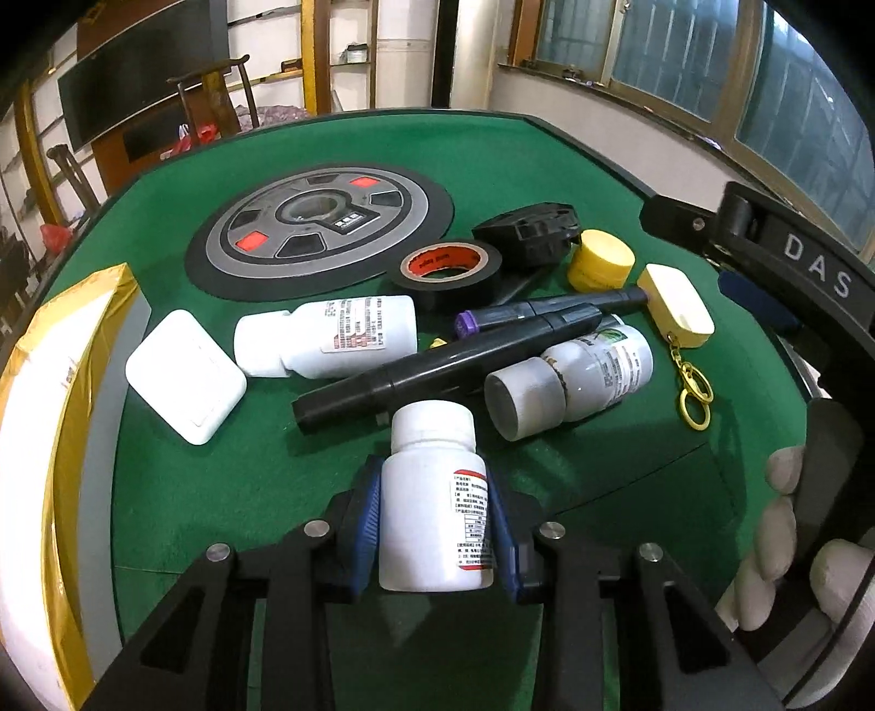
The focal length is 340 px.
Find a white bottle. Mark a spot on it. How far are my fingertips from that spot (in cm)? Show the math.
Where the fingertips would meet: at (431, 464), depth: about 13.1 cm
White bottle: at (432, 484), depth: about 9.1 cm
Forward = object depth - fingertip depth = 9.1 - 13.1 = -4.0 cm
Right of the fingertips: about 0.0 cm
Down from the fingertips: about -0.4 cm
Total distance = sqrt(forward^2 + right^2 + down^2) = sqrt((-4.0)^2 + 0.0^2 + (-0.4)^2) = 4.0 cm
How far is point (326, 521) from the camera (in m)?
0.08
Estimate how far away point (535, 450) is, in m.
0.14
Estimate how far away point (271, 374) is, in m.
0.14
